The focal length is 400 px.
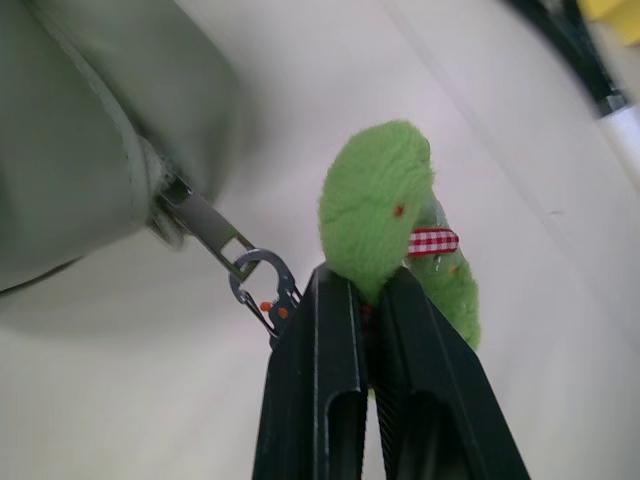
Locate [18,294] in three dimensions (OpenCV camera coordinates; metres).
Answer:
(-0.113, 0.021, 0.149)

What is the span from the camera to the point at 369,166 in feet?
0.25

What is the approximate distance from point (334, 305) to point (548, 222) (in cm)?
32.9

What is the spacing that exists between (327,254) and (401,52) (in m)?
0.27

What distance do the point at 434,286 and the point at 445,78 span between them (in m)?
0.27

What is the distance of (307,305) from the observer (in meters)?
0.07

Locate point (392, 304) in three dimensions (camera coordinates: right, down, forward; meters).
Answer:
(0.014, 0.011, 0.070)

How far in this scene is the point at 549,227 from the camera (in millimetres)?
332

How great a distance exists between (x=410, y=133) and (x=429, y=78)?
26.2 cm

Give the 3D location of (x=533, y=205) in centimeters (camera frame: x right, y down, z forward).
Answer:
(18.3, -2.9, 32.9)

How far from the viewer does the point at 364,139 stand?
0.256 ft

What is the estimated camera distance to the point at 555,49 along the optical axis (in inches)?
15.96

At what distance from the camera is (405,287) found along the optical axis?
2.92 inches

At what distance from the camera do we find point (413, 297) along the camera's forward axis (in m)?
0.07

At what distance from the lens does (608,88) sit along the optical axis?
0.40 m

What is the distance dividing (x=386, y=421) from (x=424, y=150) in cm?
5.2

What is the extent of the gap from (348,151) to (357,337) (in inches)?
1.42

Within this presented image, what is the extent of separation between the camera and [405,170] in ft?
0.25
